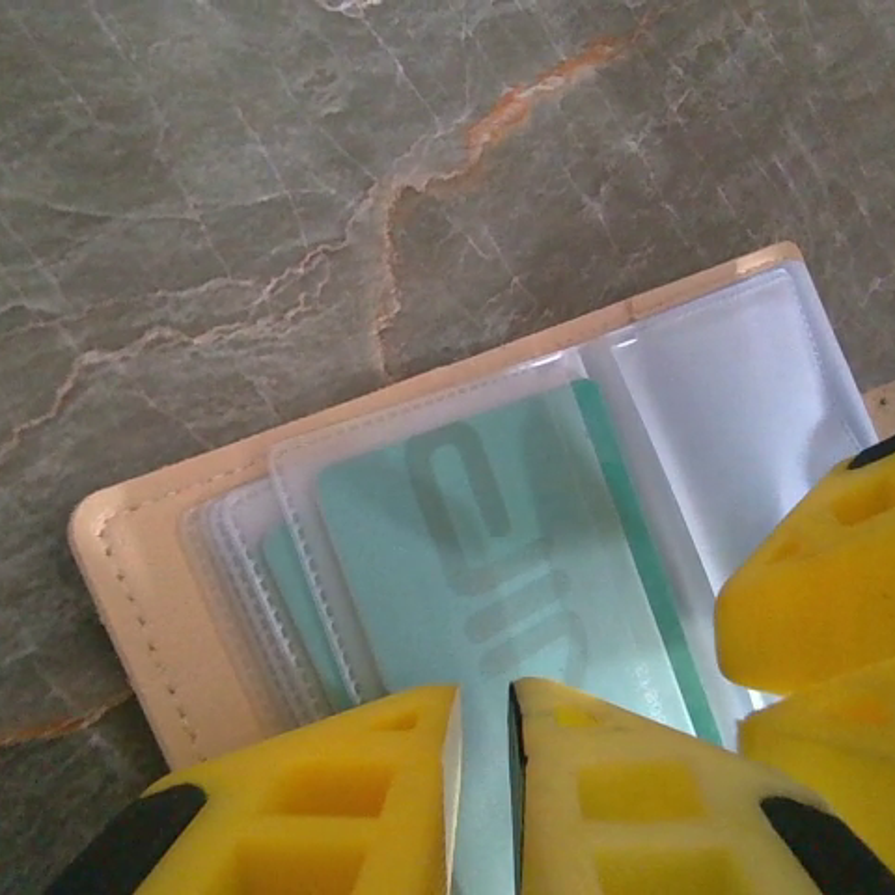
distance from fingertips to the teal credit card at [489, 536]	0.027m
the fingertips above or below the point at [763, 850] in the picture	above
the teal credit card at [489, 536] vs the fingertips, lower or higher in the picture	higher
